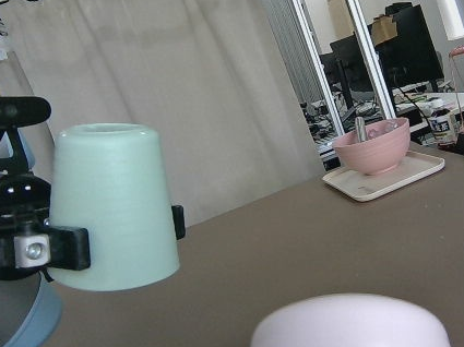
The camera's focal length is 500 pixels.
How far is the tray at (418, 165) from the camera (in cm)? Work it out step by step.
Physical span ≈ 26.2 cm
Opposite edges: (336, 188), (443, 163)
Apparent span = √((443 − 336)² + (188 − 163)²) = 110 px
Distance from the camera = focal length × physical span ÷ apparent span = 500 × 26.2 ÷ 110 = 119.1 cm
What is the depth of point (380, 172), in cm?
119.8
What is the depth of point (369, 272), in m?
0.740
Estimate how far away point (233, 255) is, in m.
1.009
